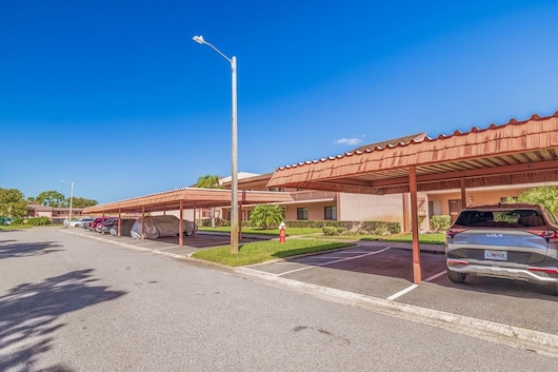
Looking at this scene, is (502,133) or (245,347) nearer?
(245,347)

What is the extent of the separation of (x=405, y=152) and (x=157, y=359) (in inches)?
222

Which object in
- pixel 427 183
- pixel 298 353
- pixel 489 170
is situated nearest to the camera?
pixel 298 353

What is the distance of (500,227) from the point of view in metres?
6.00

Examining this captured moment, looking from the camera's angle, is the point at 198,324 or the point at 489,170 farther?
the point at 489,170

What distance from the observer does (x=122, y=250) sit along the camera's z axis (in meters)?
16.9

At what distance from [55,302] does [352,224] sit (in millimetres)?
22871

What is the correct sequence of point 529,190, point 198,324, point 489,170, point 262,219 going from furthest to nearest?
point 262,219 → point 529,190 → point 489,170 → point 198,324

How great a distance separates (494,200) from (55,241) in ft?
106

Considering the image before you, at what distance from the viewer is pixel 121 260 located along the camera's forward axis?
12.7 meters

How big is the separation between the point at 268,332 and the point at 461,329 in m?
2.97

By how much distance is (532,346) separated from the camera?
161 inches

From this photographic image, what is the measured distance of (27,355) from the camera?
153 inches

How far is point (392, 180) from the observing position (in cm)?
1122

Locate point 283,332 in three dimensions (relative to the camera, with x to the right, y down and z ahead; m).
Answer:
(0.07, 2.18, 4.59)

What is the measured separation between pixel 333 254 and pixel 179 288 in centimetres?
709

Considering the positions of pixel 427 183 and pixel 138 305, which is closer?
pixel 138 305

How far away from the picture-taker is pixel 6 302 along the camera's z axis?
641cm

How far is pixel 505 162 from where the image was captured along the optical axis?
8011 millimetres

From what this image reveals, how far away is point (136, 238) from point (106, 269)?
1500 centimetres

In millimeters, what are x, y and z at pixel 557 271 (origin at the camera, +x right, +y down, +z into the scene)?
(4765, 1468, 5280)

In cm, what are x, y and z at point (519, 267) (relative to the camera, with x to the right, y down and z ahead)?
(430, 146, 552)

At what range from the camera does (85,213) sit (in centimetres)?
3816
